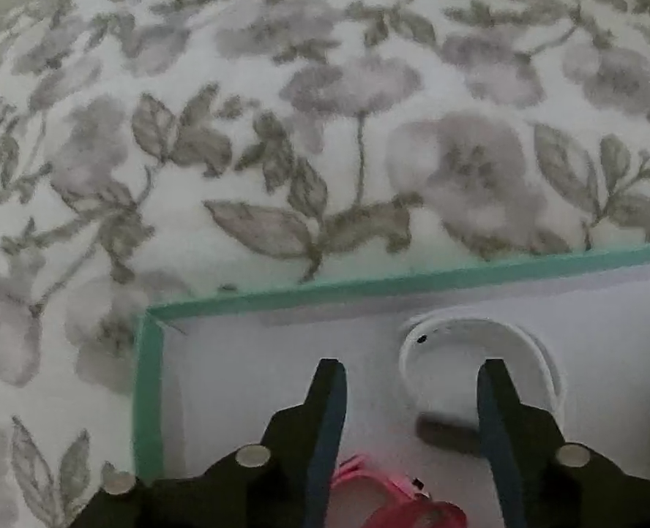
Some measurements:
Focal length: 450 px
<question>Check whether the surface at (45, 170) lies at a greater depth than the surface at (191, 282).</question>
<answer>Yes.</answer>
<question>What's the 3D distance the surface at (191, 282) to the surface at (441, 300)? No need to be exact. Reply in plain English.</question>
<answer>Close to 10 cm.</answer>
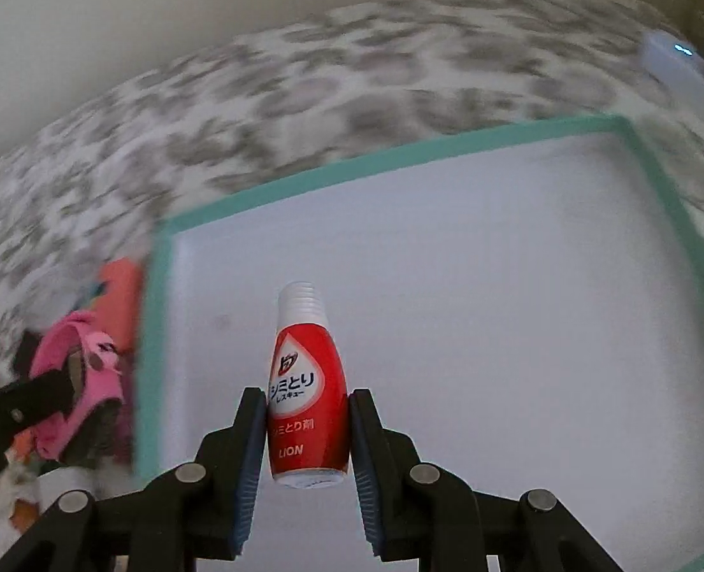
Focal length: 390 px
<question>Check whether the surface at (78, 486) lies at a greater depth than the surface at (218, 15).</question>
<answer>No.</answer>
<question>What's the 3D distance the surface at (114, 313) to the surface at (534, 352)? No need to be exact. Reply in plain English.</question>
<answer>Close to 24 cm.</answer>
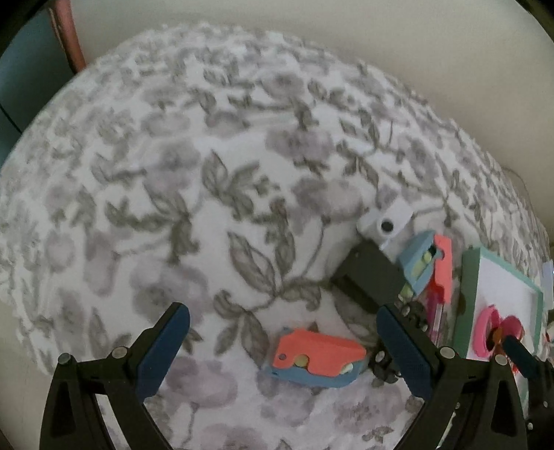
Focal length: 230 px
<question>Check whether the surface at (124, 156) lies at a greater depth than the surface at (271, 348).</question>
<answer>Yes.</answer>
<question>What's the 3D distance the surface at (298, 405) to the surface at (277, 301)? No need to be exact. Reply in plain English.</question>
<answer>Close to 9 cm.</answer>
